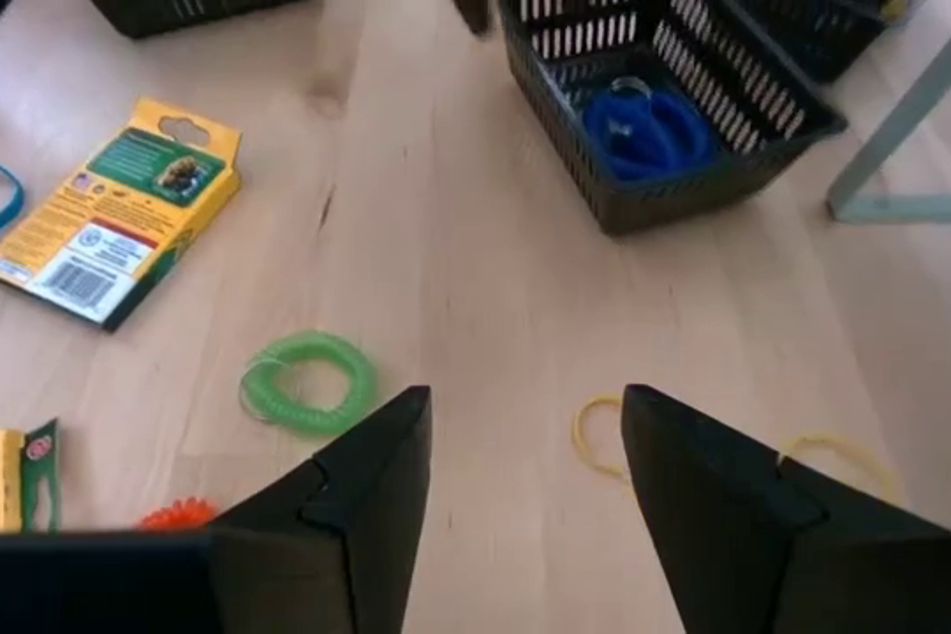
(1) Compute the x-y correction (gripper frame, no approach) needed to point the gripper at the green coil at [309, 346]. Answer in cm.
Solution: 8.3 cm left, then 4.3 cm down
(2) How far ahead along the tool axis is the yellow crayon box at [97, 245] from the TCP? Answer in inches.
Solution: 6.2 in
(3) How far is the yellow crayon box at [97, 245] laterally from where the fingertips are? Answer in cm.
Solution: 18.5 cm left
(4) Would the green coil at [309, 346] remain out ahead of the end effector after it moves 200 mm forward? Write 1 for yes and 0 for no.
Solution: 0
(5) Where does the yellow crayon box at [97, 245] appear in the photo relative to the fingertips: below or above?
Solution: above
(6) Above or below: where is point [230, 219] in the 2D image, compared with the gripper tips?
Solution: above
